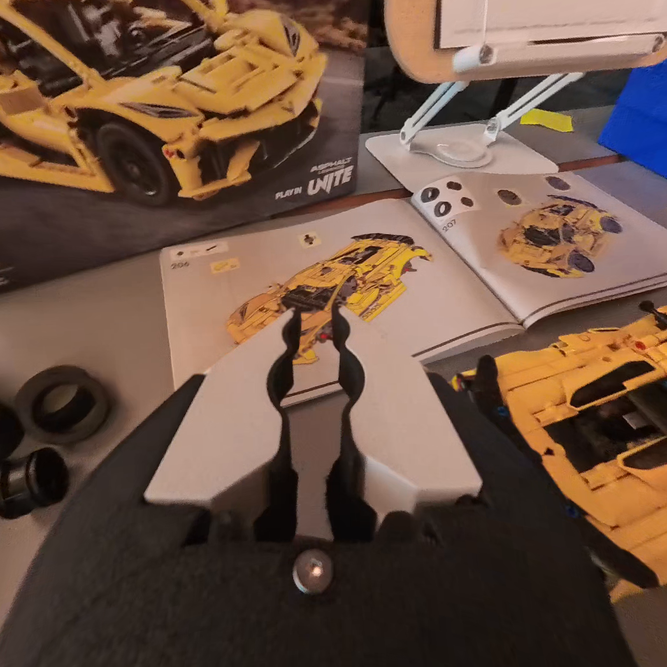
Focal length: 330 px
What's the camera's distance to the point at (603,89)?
225.2 centimetres
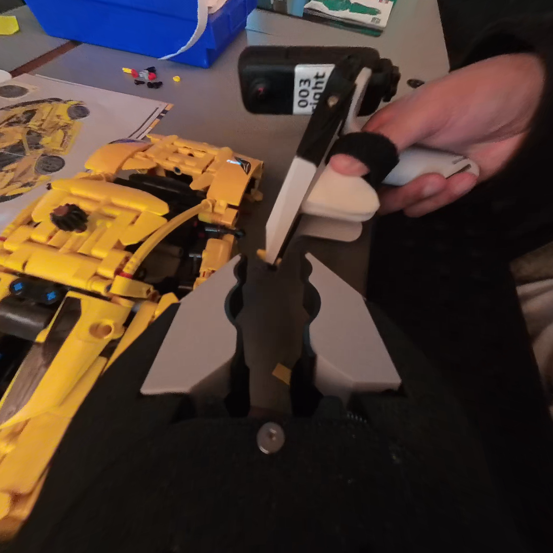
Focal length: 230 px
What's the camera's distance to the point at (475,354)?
14.5 centimetres
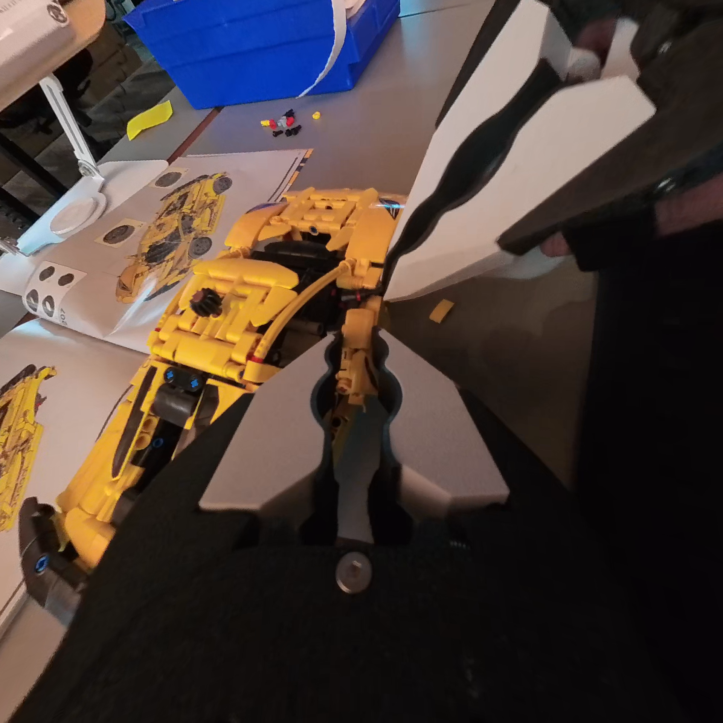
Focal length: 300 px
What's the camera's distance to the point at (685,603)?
9.8 centimetres
